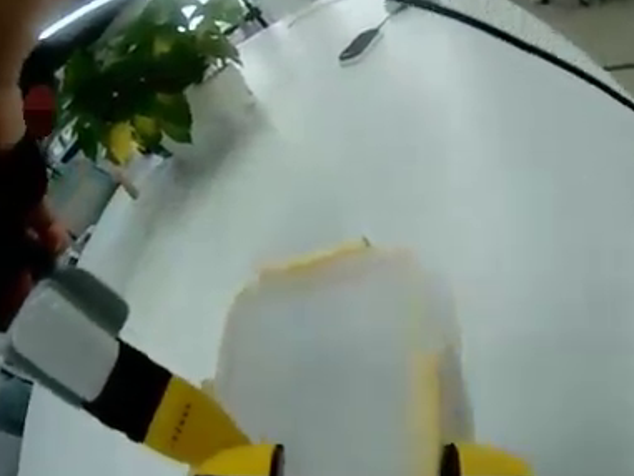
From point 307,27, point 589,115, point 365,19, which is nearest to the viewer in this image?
point 589,115

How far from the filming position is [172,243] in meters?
0.473

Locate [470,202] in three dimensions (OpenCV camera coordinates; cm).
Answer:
(10.7, -2.8, 23.2)

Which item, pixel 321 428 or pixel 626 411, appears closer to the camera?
pixel 626 411

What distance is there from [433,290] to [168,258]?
37.0 centimetres

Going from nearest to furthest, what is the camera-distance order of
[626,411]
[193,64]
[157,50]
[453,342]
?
[626,411]
[453,342]
[157,50]
[193,64]

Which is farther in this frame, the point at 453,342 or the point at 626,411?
the point at 453,342

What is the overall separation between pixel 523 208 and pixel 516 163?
4.6cm

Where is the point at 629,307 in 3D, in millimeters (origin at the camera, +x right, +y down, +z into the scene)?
(165, 31, 128)

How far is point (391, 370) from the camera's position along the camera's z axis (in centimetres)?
19.0

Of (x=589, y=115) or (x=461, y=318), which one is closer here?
(x=461, y=318)

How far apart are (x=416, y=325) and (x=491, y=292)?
5.0cm

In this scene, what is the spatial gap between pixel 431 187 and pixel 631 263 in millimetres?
159

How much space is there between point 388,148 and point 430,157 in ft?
0.162

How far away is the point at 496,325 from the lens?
17.1 centimetres

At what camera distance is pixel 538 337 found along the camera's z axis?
0.501 feet

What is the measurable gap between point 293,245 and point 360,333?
119 millimetres

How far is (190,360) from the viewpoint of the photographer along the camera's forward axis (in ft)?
0.985

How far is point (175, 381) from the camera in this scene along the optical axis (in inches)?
3.47

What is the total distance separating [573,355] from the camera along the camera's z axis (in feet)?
0.444

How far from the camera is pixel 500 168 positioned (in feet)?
0.774

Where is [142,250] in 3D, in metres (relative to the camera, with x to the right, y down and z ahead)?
(-0.296, 0.013, 0.542)

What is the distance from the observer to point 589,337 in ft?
0.443
